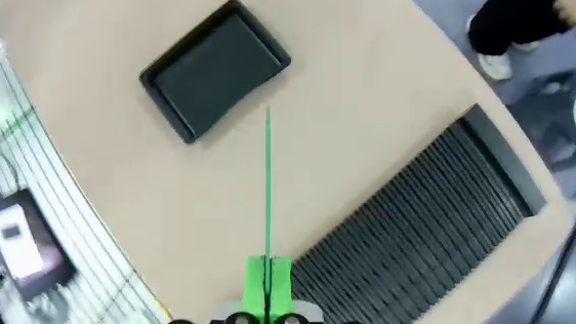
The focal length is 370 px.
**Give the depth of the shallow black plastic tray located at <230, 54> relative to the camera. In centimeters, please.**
52.8 centimeters.

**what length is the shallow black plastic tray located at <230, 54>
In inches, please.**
7.5 inches, roughly.

